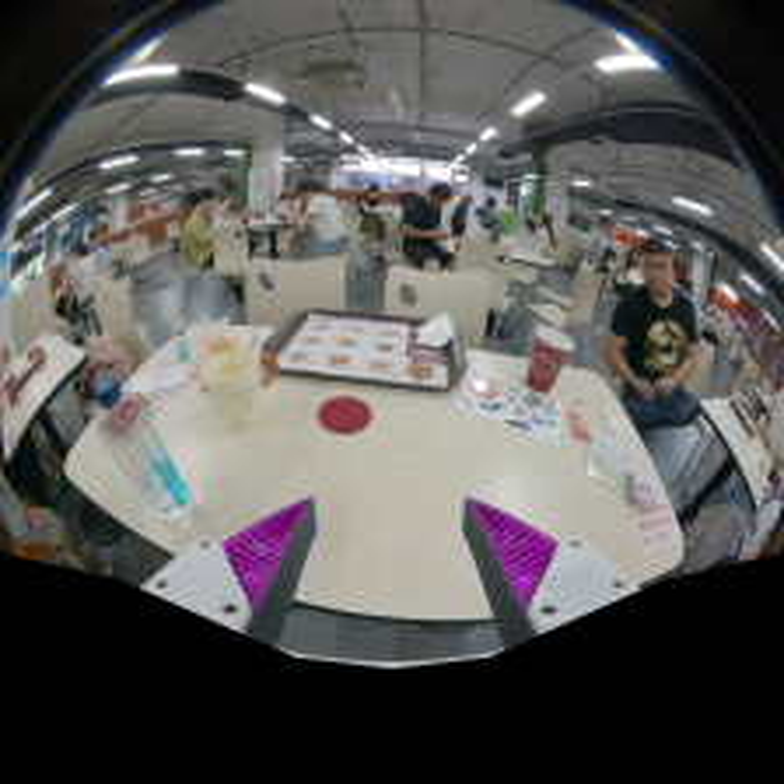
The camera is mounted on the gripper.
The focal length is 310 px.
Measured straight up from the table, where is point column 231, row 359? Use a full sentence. Relative to the table, the height of point column 231, row 359 is 0.088 m.
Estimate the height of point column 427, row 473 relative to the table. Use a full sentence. Relative to the table, the height of point column 427, row 473 is 0.000 m.
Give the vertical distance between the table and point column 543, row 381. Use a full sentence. Point column 543, row 381 is 0.031 m above the table.
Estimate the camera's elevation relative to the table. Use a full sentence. The camera is 0.344 m above the table.
